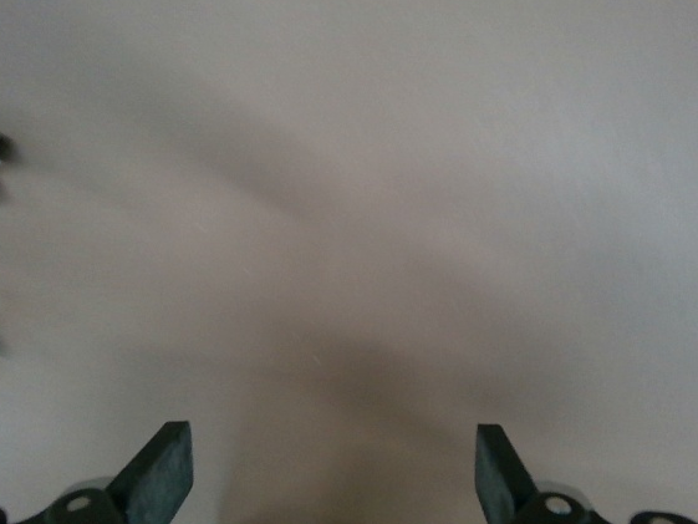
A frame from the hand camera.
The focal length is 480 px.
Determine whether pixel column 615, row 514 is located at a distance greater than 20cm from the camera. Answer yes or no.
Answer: Yes.
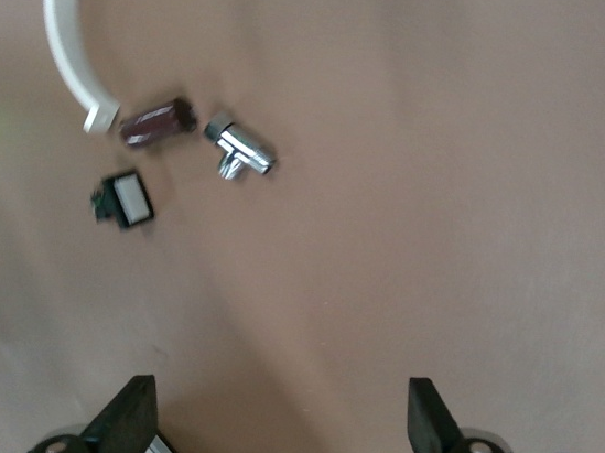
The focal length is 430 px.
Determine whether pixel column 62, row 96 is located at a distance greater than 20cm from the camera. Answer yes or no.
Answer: Yes.
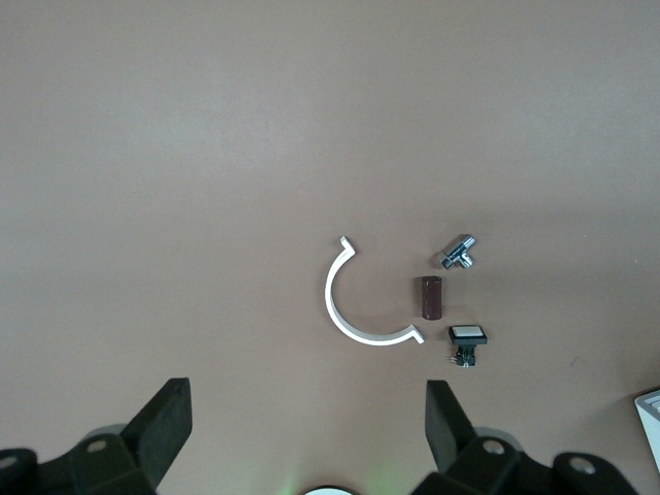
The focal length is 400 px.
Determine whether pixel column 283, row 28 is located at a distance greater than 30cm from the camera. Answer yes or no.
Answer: Yes.
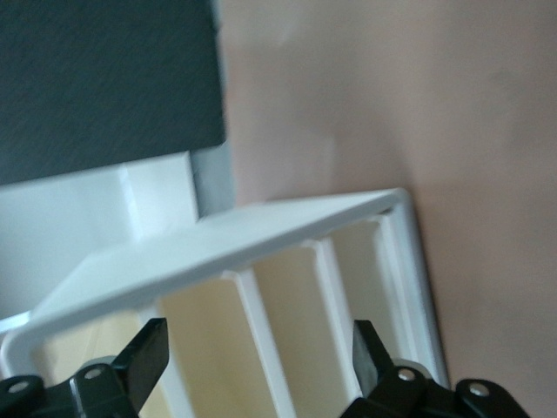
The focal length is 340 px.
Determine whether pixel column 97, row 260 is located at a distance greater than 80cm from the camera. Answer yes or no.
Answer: No.
